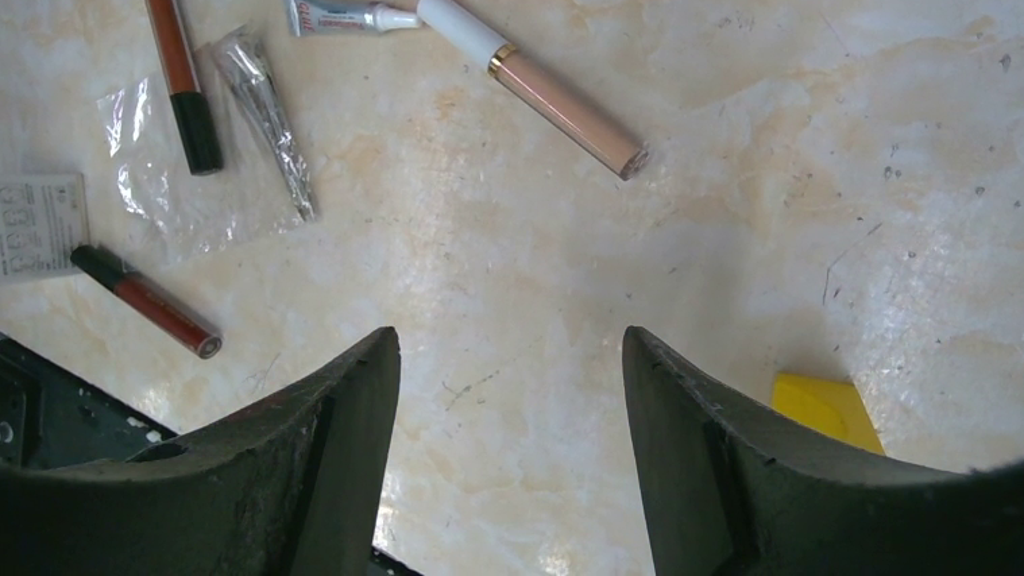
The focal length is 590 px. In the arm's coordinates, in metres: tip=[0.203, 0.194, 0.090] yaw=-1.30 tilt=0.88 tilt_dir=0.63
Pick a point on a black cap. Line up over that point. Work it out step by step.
Black cap: at (190, 104)
Spot straight below the gripper: (594, 298)
Error right in the picture ≈ -0.197 m
Error up in the picture ≈ 0.085 m
Picture right, in the arm's axes = (cos(yaw), sin(yaw)) = (cos(-1.30), sin(-1.30)) = (0.267, -0.964)
Picture up, in the arm's axes = (-sin(yaw), cos(yaw)) = (0.964, 0.267)
Move = error right × picture right + error up × picture up = -0.197 × (0.267, -0.964) + 0.085 × (0.964, 0.267) = (0.029, 0.213) m
Goal = tip + move = (0.203, 0.194) + (0.029, 0.213) = (0.232, 0.407) m
Distance to move = √(0.029² + 0.213²) = 0.215 m
Lined up before the move (within 0.02 m)? 0.215 ≥ 0.02, so no
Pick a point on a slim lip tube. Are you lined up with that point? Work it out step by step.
Slim lip tube: at (548, 96)
Spot straight below the gripper: (594, 298)
Error right in the picture ≈ -0.014 m
Error up in the picture ≈ 0.074 m
Picture right, in the arm's axes = (cos(yaw), sin(yaw)) = (cos(-1.30), sin(-1.30)) = (0.267, -0.964)
Picture up, in the arm's axes = (-sin(yaw), cos(yaw)) = (0.964, 0.267)
Move = error right × picture right + error up × picture up = -0.014 × (0.267, -0.964) + 0.074 × (0.964, 0.267) = (0.068, 0.033) m
Goal = tip + move = (0.203, 0.194) + (0.068, 0.033) = (0.271, 0.227) m
Distance to move = √(0.068² + 0.033²) = 0.076 m
Lined up (within 0.02 m)? 0.076 ≥ 0.02, so no
